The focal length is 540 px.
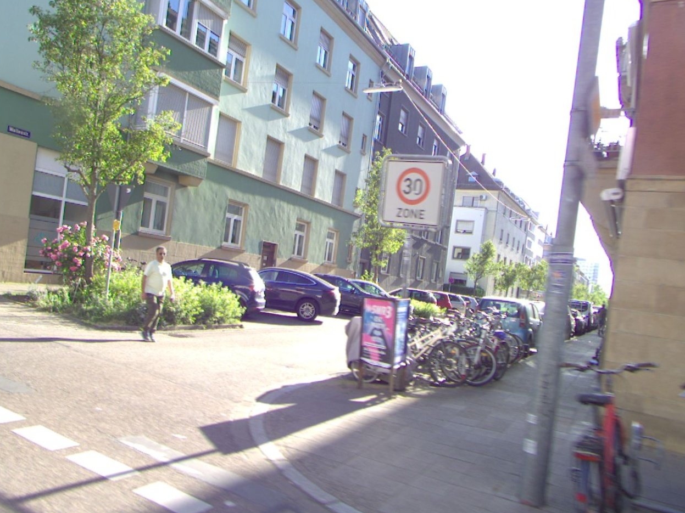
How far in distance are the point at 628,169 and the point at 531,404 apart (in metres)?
3.21

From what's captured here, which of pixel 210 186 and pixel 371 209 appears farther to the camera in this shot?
pixel 371 209

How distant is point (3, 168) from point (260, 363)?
34.7ft

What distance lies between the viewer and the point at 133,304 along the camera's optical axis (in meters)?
11.7

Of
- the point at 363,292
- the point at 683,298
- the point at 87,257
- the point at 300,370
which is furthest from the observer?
the point at 363,292

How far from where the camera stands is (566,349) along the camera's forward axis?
13.8 ft

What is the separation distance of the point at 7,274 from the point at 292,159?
15.1 metres

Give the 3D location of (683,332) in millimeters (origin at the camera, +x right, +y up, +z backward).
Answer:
(3593, -787, -6018)

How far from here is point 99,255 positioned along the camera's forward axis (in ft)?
44.0

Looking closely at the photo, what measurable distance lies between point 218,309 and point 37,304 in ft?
13.2

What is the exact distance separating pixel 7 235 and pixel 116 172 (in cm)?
443

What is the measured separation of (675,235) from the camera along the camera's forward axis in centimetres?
614

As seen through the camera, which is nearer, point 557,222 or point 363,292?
point 557,222

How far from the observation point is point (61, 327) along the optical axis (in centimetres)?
960

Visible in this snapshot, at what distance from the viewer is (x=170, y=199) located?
2023cm

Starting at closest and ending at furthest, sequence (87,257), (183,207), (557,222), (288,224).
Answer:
(557,222) → (87,257) → (183,207) → (288,224)

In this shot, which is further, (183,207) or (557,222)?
(183,207)

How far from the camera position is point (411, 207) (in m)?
7.47

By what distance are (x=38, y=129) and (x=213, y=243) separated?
855 cm

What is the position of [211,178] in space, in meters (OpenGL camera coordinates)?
(-5.37, 3.08, -21.91)

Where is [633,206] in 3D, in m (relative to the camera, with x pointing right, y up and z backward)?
(3.21, 0.53, -6.32)

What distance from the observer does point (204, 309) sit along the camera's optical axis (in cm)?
1305

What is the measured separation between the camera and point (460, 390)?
8113mm
